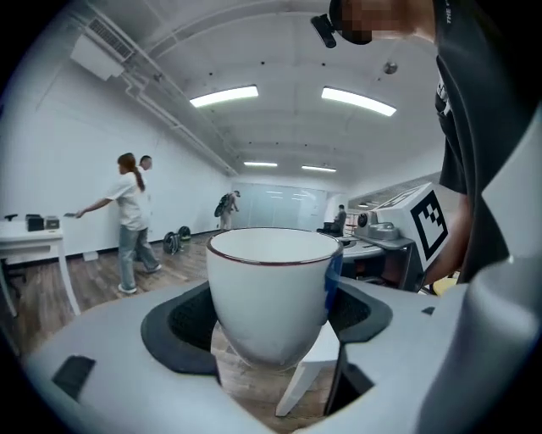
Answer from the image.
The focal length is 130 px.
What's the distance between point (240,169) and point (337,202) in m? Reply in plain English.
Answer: The segment joining point (240,169) and point (337,202) has a length of 4.69 m.
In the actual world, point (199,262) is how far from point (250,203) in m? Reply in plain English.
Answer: The estimated distance from point (250,203) to point (199,262) is 3.71 m.
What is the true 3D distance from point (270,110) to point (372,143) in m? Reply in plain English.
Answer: As the crow flies, point (270,110) to point (372,143) is 3.39 m.
